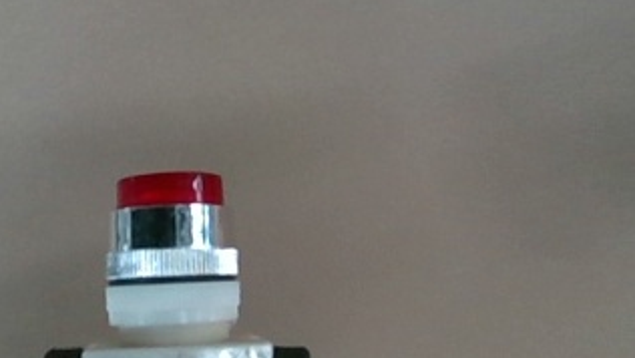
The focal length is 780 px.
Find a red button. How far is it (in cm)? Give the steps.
Pixel: (161, 188)
Endpoints: (116, 191), (221, 186)
Span in the image = √((221 − 116)² + (191 − 186)²) = 105 px
Actual span ≈ 2.2 cm
Depth = focal length × actual span / span in the image = 780 × 2.2 / 105 = 16.3 cm
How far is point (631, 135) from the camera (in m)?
0.32
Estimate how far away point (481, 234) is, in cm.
33.0
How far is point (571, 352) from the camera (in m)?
0.33
